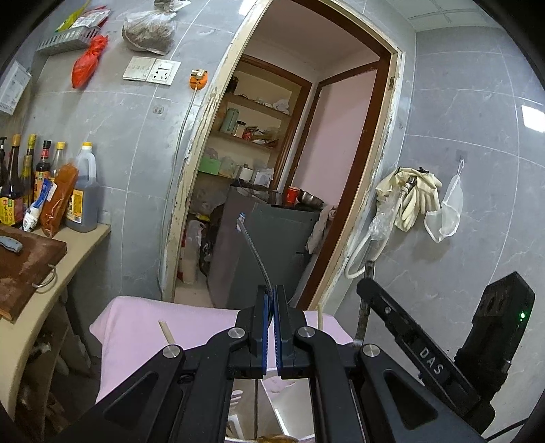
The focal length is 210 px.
(1) How far from the camera would you say the pink cloth at <143, 326> is?
Solution: Somewhere near 268mm.
(2) What's the depth of the open doorway at <273, 170> in this frame?
Solution: 1929mm.
(3) Can you measure the pink cloth at <143, 326> to the grey cabinet at <269, 252>?
Solution: Around 973mm.
(4) what is distance between pixel <146, 262> and the open doorway at <273, 170>
Solution: About 1555mm.
(5) Check: the grey cabinet at <269, 252> nearer than 2800mm to camera? (Y/N)
Solution: Y
(6) Report the point-to-point distance between pixel <354, 145> and pixel <445, 181>.
Solution: About 694mm.
